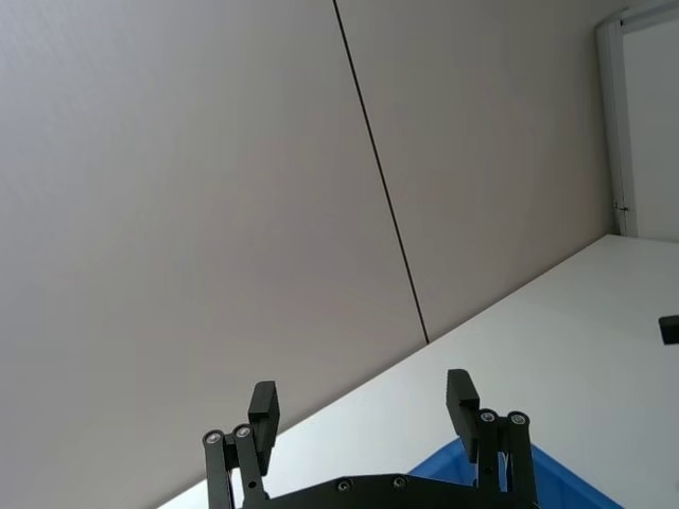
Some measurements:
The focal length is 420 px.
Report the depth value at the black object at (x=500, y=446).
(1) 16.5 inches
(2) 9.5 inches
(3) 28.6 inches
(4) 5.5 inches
(4) 5.5 inches
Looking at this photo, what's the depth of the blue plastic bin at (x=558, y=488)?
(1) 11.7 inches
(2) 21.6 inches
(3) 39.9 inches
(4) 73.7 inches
(1) 11.7 inches
